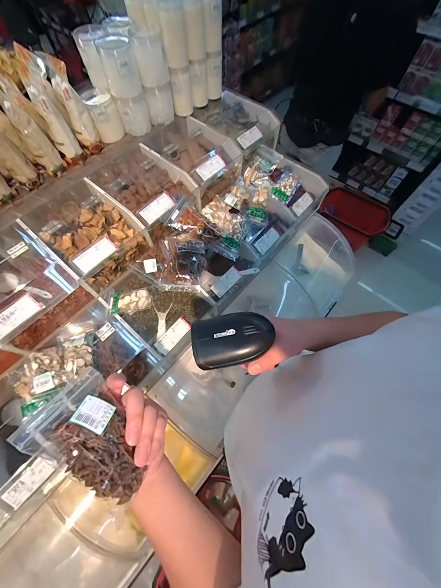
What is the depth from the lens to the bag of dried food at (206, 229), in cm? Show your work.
Edges: (176, 207), (242, 243)
Actual size parallel to the image plane ≈ 20.7 cm
Size in pixels = √((242 − 176)² + (243 − 207)²) = 75 px
Focal length ≈ 240 px
Depth = focal length × actual size ÷ size in pixels = 240 × 20.7 ÷ 75 = 66.2 cm
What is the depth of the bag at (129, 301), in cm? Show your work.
Edges: (111, 306), (151, 298)
Actual size parallel to the image plane ≈ 10.3 cm
Size in pixels = √((151 − 111)² + (306 − 298)²) = 41 px
Depth = focal length × actual size ÷ size in pixels = 240 × 10.3 ÷ 41 = 60.3 cm
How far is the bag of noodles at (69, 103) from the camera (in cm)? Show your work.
Edges: (47, 54), (96, 153)
Actual size parallel to the image plane ≈ 28.5 cm
Size in pixels = √((96 − 47)² + (153 − 54)²) = 110 px
Depth = focal length × actual size ÷ size in pixels = 240 × 28.5 ÷ 110 = 62.2 cm
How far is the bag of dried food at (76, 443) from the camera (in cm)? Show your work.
Edges: (55, 397), (137, 490)
Actual size parallel to the image plane ≈ 13.6 cm
Size in pixels = √((137 − 55)² + (490 − 397)²) = 124 px
Depth = focal length × actual size ÷ size in pixels = 240 × 13.6 ÷ 124 = 26.3 cm
